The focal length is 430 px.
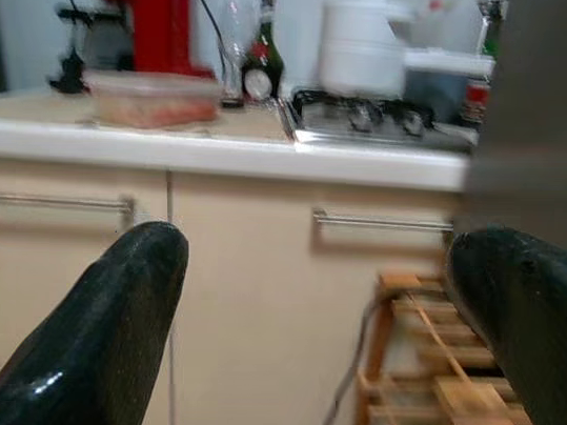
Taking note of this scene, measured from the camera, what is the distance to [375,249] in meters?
0.60

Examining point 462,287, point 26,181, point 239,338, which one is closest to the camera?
point 462,287

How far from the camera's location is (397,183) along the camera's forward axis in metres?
0.56

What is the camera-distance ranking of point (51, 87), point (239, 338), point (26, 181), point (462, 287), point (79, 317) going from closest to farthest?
point (79, 317)
point (462, 287)
point (26, 181)
point (239, 338)
point (51, 87)

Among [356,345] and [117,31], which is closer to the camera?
[356,345]

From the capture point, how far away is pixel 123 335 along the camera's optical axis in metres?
0.07

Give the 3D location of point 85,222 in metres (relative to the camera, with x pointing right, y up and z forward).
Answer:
(-0.264, -0.013, 0.569)

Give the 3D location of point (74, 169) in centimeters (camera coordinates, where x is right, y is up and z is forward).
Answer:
(-26.7, 5.4, 54.3)

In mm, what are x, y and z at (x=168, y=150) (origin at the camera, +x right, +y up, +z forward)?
(-144, 78, 538)

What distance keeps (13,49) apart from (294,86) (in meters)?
0.68

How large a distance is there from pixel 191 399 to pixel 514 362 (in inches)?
27.23

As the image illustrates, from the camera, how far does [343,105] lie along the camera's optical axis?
2.594ft

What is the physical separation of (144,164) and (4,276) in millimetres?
266

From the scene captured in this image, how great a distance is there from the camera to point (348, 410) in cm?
70.9

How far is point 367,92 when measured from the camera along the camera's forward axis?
2.820 ft

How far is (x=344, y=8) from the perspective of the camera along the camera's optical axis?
82.6cm

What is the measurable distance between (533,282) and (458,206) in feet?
1.79

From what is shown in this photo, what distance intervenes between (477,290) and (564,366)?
0.03m

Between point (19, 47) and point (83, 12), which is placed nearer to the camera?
point (83, 12)

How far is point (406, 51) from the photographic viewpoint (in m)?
0.86

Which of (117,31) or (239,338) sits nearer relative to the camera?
(239,338)

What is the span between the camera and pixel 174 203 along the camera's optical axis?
56.9cm

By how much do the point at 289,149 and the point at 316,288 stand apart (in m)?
0.21
